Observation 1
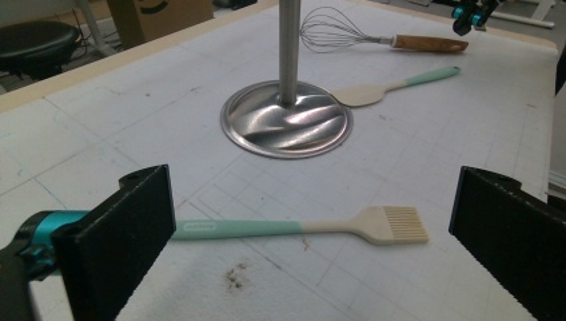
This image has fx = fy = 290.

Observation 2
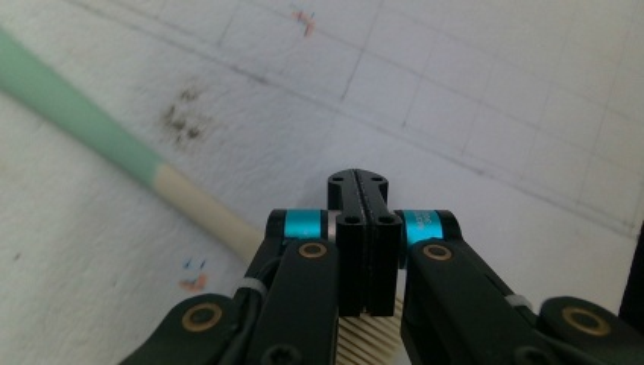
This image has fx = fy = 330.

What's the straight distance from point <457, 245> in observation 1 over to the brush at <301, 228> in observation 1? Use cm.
11.8
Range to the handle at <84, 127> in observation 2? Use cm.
10.7
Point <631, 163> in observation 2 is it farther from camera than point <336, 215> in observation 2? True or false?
True
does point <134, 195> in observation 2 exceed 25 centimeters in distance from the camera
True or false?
False
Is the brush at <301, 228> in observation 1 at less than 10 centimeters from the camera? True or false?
False
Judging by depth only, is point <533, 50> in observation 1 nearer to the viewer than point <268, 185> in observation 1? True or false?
False
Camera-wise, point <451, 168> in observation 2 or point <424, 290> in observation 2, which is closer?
point <424, 290> in observation 2
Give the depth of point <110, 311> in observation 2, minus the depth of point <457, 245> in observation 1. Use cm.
-11.4
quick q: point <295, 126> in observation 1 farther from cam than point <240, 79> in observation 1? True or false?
False
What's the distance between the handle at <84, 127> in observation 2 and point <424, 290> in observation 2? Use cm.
11.4
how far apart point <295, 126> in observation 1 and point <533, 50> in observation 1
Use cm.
46.5
